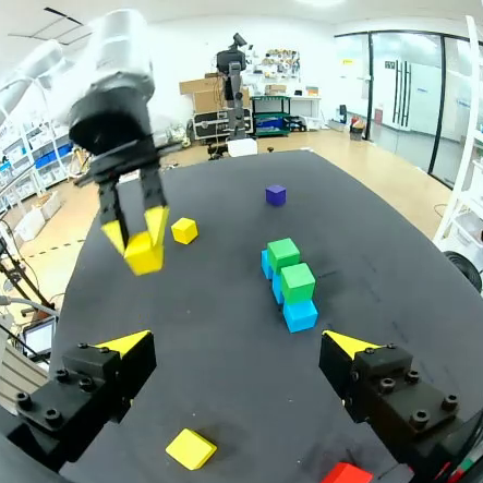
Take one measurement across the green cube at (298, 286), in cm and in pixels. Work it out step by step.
Real span ≈ 4.0 cm
Edge pixels: (294, 265), (301, 301)
Apparent span = √((301 − 294)² + (301 − 265)²) = 37 px
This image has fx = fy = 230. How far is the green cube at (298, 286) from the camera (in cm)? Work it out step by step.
Distance = focal length × real span ÷ apparent span = 230 × 4.0 ÷ 37 = 24.9 cm
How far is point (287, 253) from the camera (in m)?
0.263
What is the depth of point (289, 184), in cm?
52.4
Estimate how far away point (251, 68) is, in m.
3.091
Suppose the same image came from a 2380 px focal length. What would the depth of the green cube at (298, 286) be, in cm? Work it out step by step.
Distance = focal length × real span ÷ apparent span = 2380 × 4.0 ÷ 37 = 257.3 cm
